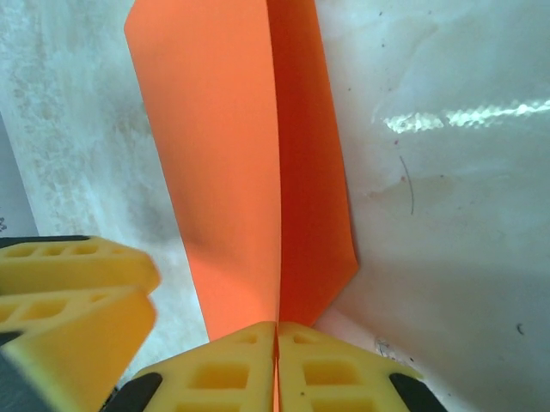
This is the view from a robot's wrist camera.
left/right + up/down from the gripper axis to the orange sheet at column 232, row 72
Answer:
Left by 1.3 centimetres / up by 6.6 centimetres
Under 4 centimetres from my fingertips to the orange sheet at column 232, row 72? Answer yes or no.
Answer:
No
